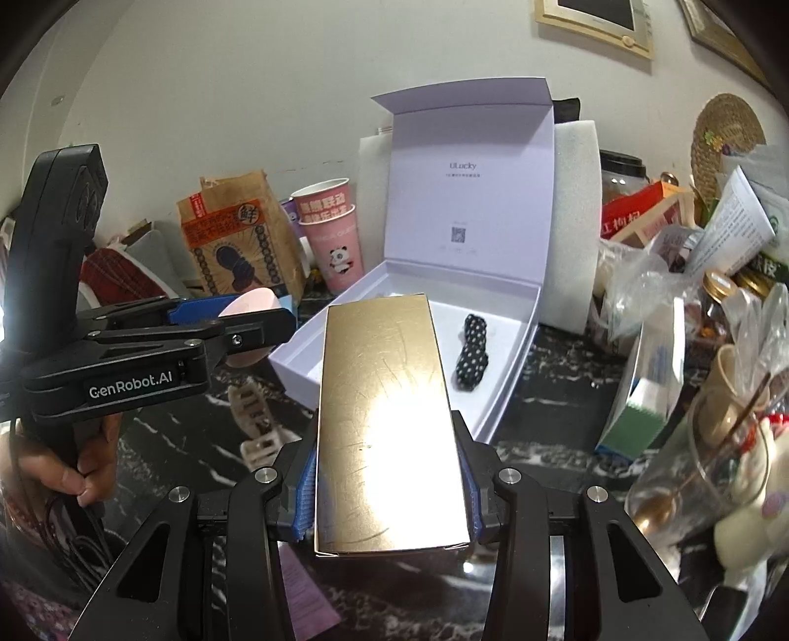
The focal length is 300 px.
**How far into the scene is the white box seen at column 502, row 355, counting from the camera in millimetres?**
about 322 millimeters

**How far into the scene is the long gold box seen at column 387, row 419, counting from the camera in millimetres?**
about 95 millimeters

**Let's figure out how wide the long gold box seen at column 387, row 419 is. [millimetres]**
about 43 millimeters

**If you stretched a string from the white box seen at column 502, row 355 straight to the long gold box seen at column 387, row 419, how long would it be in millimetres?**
about 259 millimeters

